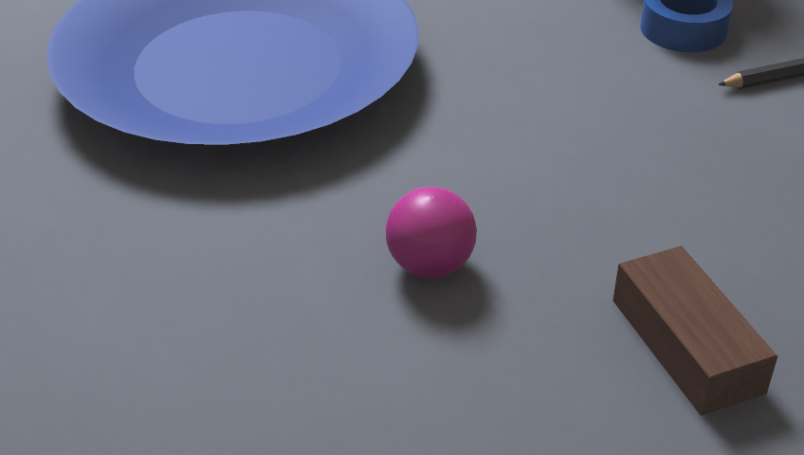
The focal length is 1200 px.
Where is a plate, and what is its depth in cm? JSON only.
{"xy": [228, 63], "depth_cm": 65.4}
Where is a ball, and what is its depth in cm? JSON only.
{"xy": [430, 232], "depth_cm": 50.3}
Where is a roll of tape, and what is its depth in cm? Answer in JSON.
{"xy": [686, 27], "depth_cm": 65.9}
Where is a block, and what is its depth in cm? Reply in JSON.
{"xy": [693, 330], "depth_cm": 47.3}
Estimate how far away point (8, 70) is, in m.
0.657
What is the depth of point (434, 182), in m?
0.581
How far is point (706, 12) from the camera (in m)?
0.690
